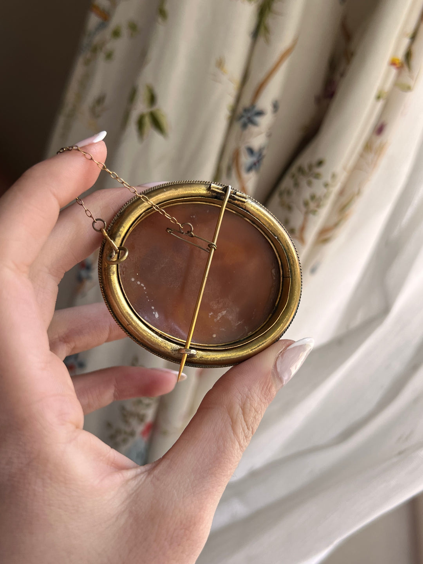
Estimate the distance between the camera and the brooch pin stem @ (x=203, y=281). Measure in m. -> Approx. 0.176 metres.
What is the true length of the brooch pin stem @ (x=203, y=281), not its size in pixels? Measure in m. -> Approx. 0.058 metres.
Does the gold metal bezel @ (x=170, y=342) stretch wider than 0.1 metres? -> Nope.
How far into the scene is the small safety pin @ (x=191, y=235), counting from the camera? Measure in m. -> Approx. 0.178 metres.
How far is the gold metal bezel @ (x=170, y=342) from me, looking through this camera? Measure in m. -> Approx. 0.182 metres.
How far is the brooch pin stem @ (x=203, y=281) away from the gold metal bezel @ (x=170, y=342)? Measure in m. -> Approx. 0.021 metres.
